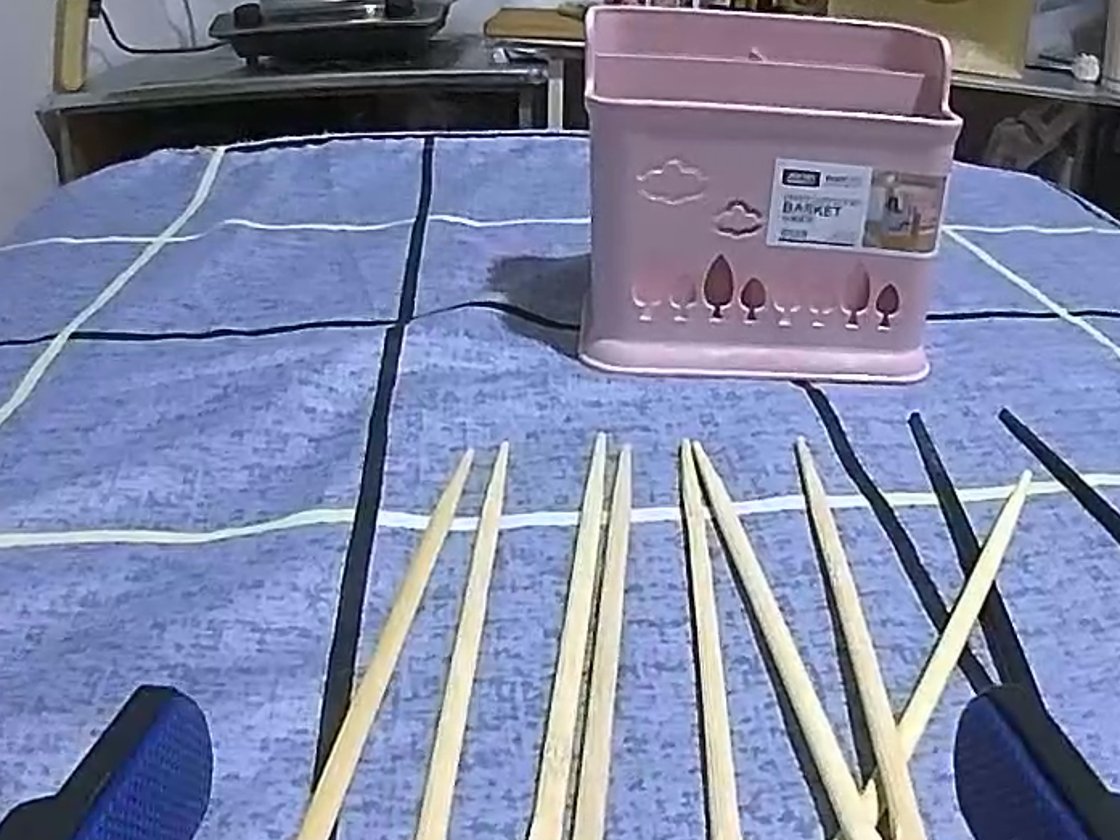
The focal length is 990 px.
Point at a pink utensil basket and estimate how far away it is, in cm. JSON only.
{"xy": [772, 167], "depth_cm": 36.0}
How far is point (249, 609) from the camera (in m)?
0.255
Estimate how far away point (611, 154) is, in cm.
36.2
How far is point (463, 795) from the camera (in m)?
0.205
